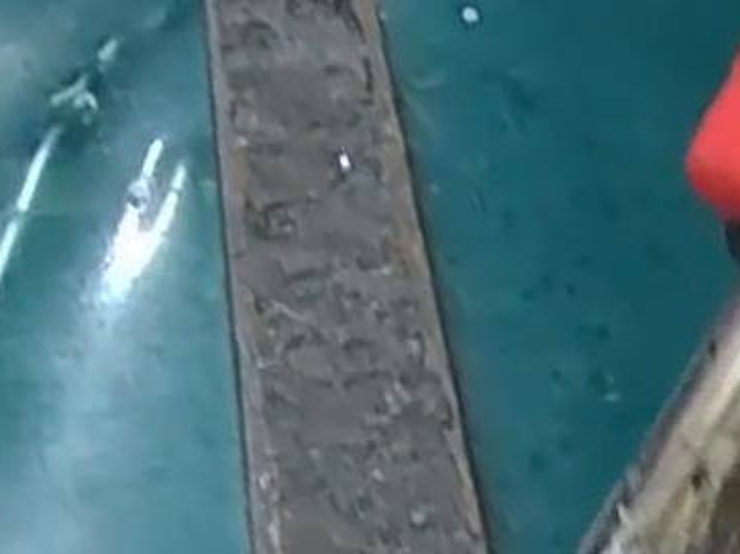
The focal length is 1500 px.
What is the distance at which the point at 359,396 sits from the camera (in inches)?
8.51

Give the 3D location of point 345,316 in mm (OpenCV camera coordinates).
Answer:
(-4, 6, 225)

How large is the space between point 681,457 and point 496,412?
0.325 ft

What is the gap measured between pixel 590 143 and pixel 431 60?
36 millimetres

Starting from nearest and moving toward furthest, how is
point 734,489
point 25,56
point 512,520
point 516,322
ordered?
point 734,489
point 512,520
point 516,322
point 25,56

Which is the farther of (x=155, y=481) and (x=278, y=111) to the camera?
(x=278, y=111)

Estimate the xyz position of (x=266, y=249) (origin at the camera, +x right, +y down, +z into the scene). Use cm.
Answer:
(-1.6, -0.4, 23.5)

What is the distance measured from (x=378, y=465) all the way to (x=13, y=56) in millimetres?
129

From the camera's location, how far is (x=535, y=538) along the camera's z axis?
0.223 m

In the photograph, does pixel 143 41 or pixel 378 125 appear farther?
pixel 143 41

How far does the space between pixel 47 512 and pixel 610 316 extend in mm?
99

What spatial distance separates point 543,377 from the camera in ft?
0.806

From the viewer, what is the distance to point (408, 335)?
8.79 inches

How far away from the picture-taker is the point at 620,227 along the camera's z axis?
269mm

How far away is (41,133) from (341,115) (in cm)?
5.7

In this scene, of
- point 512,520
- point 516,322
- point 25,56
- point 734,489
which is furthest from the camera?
point 25,56

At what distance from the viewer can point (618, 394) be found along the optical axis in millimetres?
243

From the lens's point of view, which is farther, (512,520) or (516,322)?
(516,322)

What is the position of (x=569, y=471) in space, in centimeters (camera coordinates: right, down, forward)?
(3.1, 3.0, 23.3)

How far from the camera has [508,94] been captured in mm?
292

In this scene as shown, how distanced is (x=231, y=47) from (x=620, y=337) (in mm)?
85

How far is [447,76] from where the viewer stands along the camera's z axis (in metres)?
0.295

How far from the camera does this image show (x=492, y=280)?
0.259 metres
